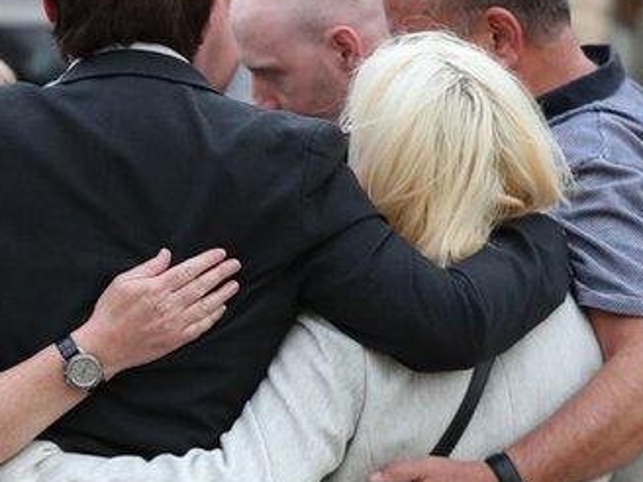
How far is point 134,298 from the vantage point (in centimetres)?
550

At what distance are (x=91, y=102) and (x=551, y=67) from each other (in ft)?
4.60

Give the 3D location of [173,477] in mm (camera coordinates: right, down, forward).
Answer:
(-168, 268, 5560)

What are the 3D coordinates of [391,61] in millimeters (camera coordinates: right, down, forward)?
(85, -218, 5992)

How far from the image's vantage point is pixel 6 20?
93.6 ft

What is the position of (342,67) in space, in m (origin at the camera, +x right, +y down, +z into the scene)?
(0.03, -0.26, 7.27)

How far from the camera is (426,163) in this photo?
5.88 metres

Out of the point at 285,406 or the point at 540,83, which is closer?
the point at 285,406

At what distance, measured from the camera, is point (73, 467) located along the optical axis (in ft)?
18.5

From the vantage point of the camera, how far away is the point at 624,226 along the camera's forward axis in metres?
6.49

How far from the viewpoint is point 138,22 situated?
577cm

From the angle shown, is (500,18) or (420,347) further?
(500,18)

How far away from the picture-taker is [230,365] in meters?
5.73

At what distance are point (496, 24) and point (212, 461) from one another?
1.39 meters

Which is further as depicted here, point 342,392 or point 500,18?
point 500,18

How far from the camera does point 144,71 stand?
572 cm

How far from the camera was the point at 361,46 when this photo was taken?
7.26 meters

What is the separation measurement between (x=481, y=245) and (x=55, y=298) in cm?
59

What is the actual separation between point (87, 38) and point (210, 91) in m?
0.17

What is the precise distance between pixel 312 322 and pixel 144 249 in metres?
0.26

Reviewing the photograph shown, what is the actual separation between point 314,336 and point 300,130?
0.25 m
